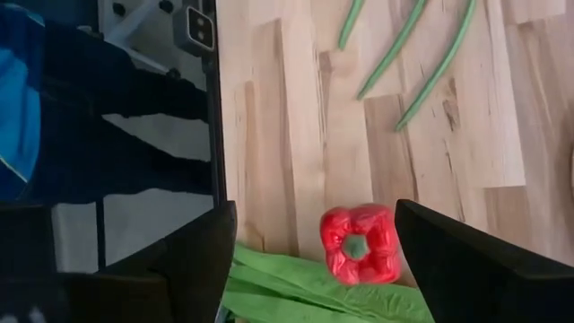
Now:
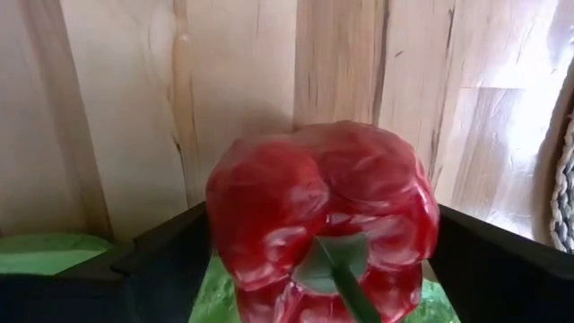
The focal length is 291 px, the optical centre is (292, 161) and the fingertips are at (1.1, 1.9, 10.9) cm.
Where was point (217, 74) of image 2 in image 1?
[340, 192]
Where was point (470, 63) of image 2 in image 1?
[469, 176]
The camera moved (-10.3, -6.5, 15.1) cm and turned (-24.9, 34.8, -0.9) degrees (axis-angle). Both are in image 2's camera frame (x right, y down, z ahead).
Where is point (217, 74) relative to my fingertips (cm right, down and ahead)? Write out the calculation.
Same point in image 1: (340, 192)
Lens distortion: small
With the camera's turn undone = (340, 192) rotated by (24.9, -34.8, 0.9) degrees = (148, 53)
Disparity in x = 148 − 217 = -69 px
Pixels from centre = 148 − 292 = -144 px
Depth = (focal length × move right − pixels from centre × move ahead) ÷ disparity = (291 × (-10.3) − (-144) × 15.1) ÷ (-69) = (-2997.3 − (-2174.4)) ÷ (-69) = -822.9 ÷ (-69) = 11.9 cm
Right of the camera = (x − centre x) × depth ÷ focal length = (217 − 292) × 11.9 ÷ 291 = -3.1 cm
Down from the camera = (y − centre y) × depth ÷ focal length = (74 − 161) × 11.9 ÷ 291 = -3.6 cm
Offset = (right, down, depth) − fingertips = (-3.1, -3.6, 11.9) − (1.1, 1.9, 10.9) = (-4.2, -5.5, 1.0) cm
Between the fingers? no
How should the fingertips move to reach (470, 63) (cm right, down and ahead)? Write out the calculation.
Same point in image 1: (469, 176)
Lens distortion: small
With the camera's turn undone = (469, 176) rotated by (24.9, -34.8, 0.9) degrees = (277, 49)
Disparity in x = 277 − 470 = -193 px
Pixels from centre = 277 − 292 = -15 px
Depth = (focal length × move right − pixels from centre × move ahead) ÷ disparity = (291 × (-10.3) − (-15) × 15.1) ÷ (-193) = (-2997.3 − (-226.5)) ÷ (-193) = -2770.8 ÷ (-193) = 14.4 cm
Right of the camera = (x − centre x) × depth ÷ focal length = (470 − 292) × 14.4 ÷ 291 = 8.8 cm
Down from the camera = (y − centre y) × depth ÷ focal length = (63 − 161) × 14.4 ÷ 291 = -4.8 cm
Offset = (right, down, depth) − fingertips = (8.8, -4.8, 14.4) − (1.1, 1.9, 10.9) = (7.7, -6.7, 3.5) cm
Between the fingers? no
